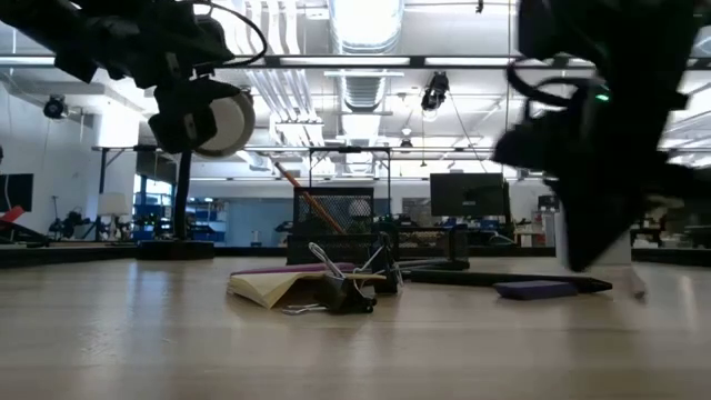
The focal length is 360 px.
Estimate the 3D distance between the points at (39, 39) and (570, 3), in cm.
49.2
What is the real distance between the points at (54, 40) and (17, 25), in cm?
3.2
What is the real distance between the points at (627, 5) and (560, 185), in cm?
12.2
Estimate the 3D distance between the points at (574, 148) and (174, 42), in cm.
31.2
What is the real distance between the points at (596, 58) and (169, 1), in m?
0.342
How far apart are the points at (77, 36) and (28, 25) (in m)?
0.053
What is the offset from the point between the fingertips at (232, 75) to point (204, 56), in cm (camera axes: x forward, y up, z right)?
-1.2, 1.2, -1.9
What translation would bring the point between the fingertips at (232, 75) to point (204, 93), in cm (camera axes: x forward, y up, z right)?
1.0, -1.4, -2.8
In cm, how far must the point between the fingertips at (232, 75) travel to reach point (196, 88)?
4.2
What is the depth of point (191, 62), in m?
0.389
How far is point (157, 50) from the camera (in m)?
0.336
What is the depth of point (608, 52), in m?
0.241
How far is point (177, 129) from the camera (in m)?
0.390
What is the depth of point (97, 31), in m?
0.333
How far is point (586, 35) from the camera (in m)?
0.225
